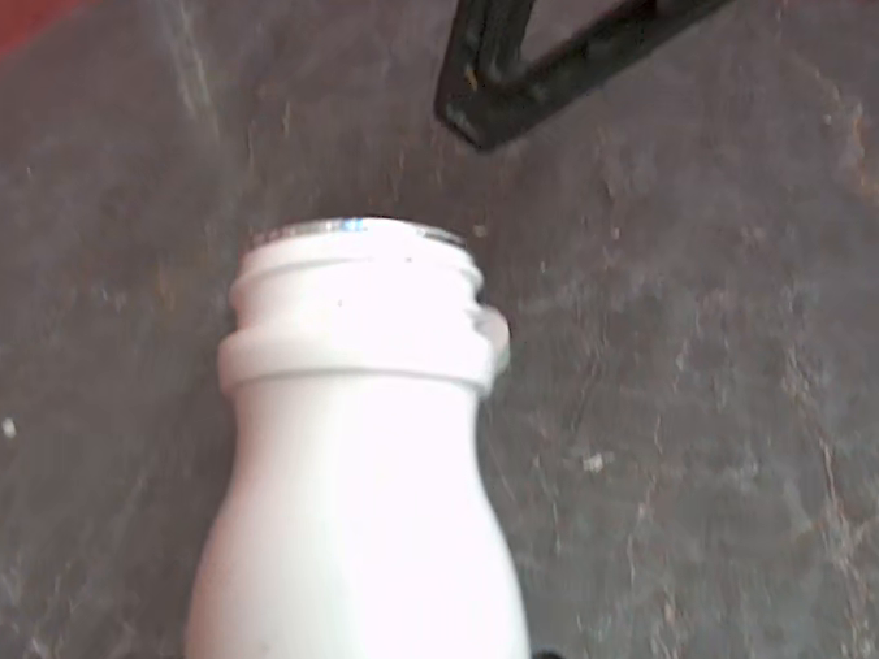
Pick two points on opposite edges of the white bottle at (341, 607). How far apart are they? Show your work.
True span ≈ 3.1 cm
Endpoints: (191, 607), (523, 607)
Span in the image = 523 − 191 = 332 px
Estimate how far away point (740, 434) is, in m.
0.323
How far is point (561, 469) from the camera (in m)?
0.325
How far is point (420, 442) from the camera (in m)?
0.083
